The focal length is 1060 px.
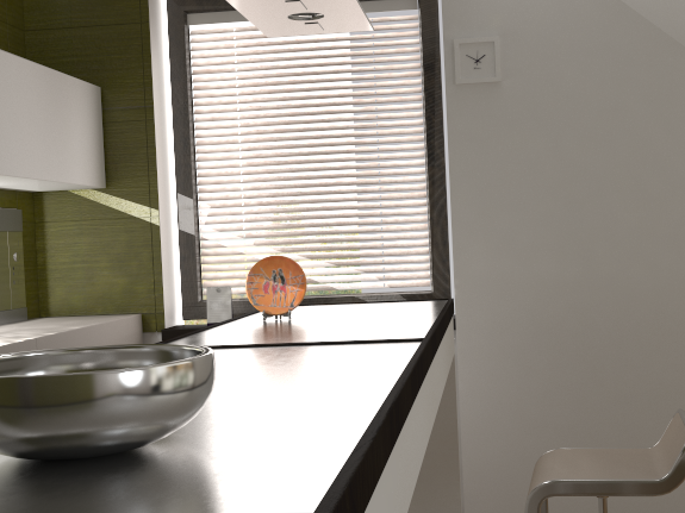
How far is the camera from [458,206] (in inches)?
168

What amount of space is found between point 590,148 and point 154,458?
333cm

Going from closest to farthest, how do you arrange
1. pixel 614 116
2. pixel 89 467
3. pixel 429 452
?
pixel 89 467
pixel 429 452
pixel 614 116

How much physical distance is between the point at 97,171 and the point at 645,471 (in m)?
2.72

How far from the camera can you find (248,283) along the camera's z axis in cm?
316

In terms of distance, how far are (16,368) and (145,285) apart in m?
3.28

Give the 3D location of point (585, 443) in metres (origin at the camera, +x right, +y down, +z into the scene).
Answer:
(0.98, 0.75, 4.21)

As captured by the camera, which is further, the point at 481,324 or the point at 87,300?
the point at 87,300

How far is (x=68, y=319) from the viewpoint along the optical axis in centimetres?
440

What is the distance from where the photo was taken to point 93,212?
15.1ft

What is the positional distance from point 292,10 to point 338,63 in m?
1.78

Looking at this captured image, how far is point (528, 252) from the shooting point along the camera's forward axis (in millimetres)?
4231

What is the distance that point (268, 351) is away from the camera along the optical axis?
7.33 feet

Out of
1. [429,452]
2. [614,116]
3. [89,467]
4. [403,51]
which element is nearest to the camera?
[89,467]

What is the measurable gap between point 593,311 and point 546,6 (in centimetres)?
123

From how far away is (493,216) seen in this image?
4246mm

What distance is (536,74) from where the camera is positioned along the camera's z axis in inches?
166

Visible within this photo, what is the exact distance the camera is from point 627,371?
4186 mm

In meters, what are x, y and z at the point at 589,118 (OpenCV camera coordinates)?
(0.98, -0.55, 4.19)

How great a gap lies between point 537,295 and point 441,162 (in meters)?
0.74

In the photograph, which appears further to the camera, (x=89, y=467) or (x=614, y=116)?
(x=614, y=116)

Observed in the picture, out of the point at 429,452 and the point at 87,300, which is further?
the point at 87,300

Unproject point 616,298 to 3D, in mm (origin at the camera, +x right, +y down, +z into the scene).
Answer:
(1094, 166, 4184)
